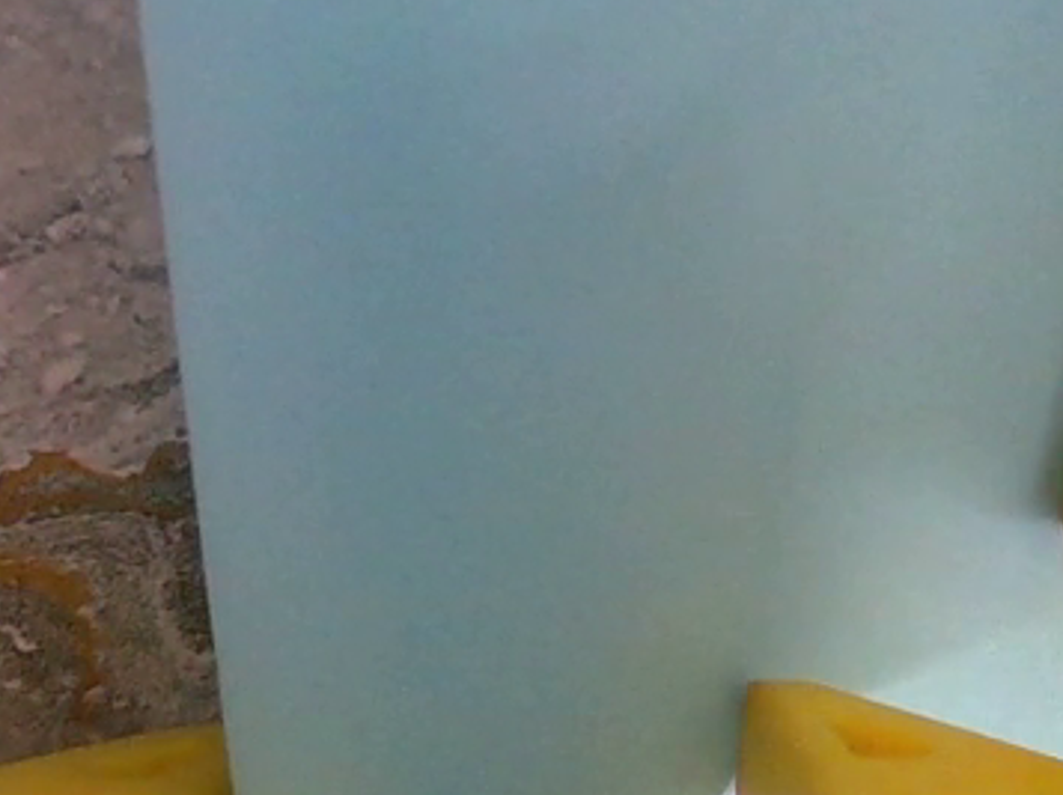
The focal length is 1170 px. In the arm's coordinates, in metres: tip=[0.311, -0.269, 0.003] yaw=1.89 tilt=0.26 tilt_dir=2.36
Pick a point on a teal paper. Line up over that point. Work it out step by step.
Teal paper: pixel (742, 43)
Where the gripper would land: (492, 751)
Error right in the image ≈ 0.015 m
Error up in the image ≈ 0.055 m
Image right, in the arm's axes = (cos(yaw), sin(yaw)) = (cos(1.89), sin(1.89)) = (-0.314, 0.949)
Image up, in the arm's axes = (-sin(yaw), cos(yaw)) = (-0.949, -0.314)
Move = error right × image right + error up × image up = 0.015 × (-0.314, 0.949) + 0.055 × (-0.949, -0.314) = (-0.057, -0.003) m
Target = tip + move = (0.311, -0.269) + (-0.057, -0.003) = (0.254, -0.272) m
Length of the move = √((-0.057)² + (-0.003)²) = 0.057 m
Lined up before the move (within 0.02 m)? 0.057 ≥ 0.02, so no
